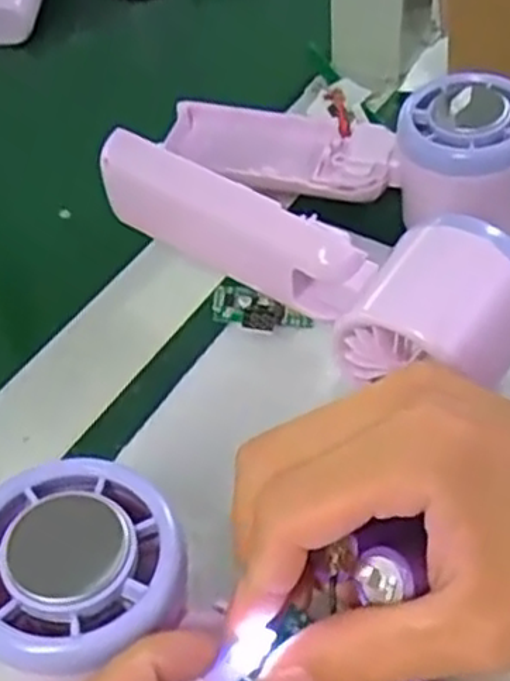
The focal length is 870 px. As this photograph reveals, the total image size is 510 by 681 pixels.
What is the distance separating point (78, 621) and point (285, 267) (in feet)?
0.478

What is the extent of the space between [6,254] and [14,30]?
36.4 cm

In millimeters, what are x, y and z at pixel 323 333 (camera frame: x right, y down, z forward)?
(26, -2, 325)

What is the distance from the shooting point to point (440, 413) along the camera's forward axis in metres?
0.194

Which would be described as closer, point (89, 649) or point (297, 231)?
point (89, 649)

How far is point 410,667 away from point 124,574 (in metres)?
0.074

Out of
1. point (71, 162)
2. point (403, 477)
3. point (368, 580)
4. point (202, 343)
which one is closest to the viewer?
point (403, 477)

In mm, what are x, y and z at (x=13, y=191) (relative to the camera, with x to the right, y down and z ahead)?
(-213, -131, 803)

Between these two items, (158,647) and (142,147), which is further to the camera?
(142,147)

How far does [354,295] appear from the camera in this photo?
30.0 cm

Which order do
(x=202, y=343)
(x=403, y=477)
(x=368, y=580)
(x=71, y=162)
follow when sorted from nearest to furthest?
(x=403, y=477)
(x=368, y=580)
(x=202, y=343)
(x=71, y=162)

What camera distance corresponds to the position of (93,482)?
234mm

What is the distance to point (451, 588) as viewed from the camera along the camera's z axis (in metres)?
0.196

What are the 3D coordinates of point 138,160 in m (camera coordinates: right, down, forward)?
(-0.042, -0.065, 0.326)

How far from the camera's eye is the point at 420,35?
48.5 centimetres

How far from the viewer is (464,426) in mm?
195

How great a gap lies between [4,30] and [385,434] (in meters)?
0.411

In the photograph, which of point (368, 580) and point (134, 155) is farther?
point (134, 155)

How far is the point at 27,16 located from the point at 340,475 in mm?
407

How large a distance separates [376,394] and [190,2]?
44.9cm

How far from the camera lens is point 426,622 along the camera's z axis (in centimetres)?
19.6

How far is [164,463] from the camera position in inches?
11.80

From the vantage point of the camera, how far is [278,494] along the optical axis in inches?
8.11
